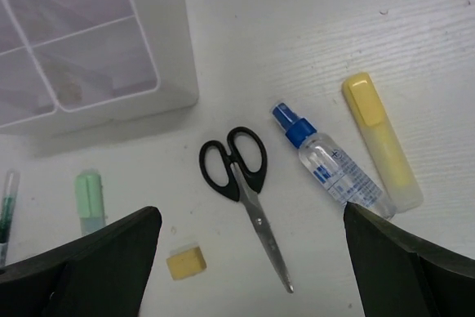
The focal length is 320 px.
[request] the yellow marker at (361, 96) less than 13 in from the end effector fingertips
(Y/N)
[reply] Y
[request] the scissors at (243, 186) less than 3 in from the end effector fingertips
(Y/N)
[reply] N
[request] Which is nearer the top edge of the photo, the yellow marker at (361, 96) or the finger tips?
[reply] the yellow marker at (361, 96)
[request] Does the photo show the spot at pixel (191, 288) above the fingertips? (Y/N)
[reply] N
